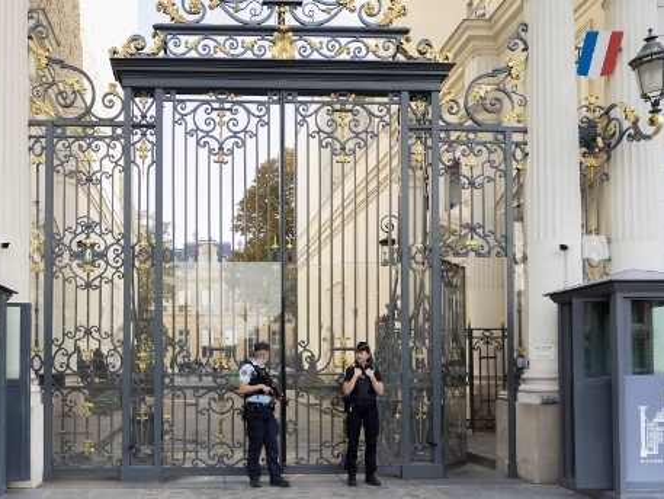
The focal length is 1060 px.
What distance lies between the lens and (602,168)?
42.2 feet

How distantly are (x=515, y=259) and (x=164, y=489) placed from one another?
4.95m

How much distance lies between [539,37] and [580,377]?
4205mm

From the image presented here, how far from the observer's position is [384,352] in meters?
12.7

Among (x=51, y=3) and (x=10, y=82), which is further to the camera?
(x=51, y=3)

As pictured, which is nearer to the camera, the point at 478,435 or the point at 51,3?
the point at 478,435

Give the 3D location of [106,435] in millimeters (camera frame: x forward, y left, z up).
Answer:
(12907, 2764, -2283)

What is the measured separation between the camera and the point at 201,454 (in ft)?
43.6

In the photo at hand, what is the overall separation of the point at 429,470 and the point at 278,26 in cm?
552

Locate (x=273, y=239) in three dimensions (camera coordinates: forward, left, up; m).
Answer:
(12.97, 0.71, 0.12)

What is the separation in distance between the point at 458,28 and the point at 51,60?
9589mm

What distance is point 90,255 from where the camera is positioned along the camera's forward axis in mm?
12195

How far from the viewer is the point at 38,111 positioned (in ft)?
40.5

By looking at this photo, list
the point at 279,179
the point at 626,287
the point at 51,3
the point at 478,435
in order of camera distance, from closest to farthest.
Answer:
the point at 626,287, the point at 279,179, the point at 478,435, the point at 51,3

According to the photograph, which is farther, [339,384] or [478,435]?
[478,435]

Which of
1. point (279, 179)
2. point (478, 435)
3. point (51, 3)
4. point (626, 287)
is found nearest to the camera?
point (626, 287)

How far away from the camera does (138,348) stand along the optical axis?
40.2ft

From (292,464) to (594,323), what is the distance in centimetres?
388

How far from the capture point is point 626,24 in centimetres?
1270

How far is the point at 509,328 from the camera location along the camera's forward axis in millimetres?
12757

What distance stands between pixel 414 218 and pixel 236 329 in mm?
2524

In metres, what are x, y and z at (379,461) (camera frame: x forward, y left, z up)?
(12.52, -0.57, -2.51)

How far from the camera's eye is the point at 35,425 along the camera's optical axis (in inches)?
458
